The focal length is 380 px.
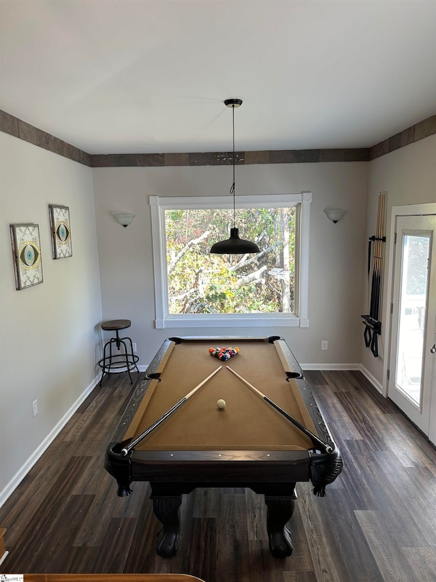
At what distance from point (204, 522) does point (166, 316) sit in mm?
2912

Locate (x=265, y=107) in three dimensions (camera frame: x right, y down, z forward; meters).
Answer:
(0.36, -1.38, 2.85)

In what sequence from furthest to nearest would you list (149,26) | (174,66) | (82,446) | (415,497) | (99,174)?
(99,174), (82,446), (415,497), (174,66), (149,26)

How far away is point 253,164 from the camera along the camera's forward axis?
4727 mm

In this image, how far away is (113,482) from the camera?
2.97 meters

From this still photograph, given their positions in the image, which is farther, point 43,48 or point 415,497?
point 415,497

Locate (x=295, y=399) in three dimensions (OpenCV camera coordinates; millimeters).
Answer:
(513, 719, 2510)

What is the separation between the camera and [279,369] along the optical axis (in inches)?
120

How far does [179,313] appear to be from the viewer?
520 cm

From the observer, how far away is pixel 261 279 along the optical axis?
5102mm

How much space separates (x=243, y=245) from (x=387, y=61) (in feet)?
4.64

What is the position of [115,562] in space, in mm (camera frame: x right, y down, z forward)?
(-606, 1604, 2236)

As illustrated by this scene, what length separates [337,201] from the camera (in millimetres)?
4793

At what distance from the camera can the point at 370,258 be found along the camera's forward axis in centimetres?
470

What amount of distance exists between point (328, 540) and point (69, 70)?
3.19 m

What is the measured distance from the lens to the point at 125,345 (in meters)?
4.86

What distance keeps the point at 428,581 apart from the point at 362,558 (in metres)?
0.35

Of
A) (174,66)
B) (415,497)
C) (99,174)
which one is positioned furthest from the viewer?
(99,174)

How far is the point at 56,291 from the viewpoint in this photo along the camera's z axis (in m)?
3.77

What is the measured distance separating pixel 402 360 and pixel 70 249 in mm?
3739

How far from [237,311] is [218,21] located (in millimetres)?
3853

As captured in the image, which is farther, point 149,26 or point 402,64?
point 402,64

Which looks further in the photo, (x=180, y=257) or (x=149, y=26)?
(x=180, y=257)
